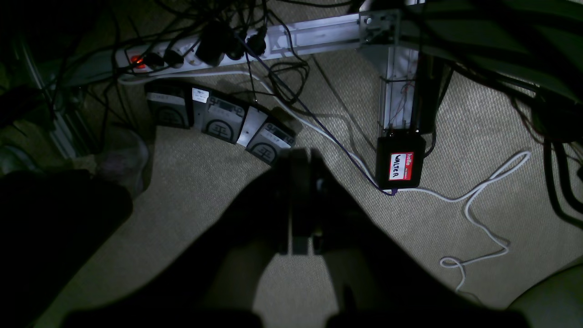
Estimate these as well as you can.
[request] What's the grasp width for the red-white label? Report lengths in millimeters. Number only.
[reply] 55
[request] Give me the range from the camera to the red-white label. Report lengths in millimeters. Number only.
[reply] 605
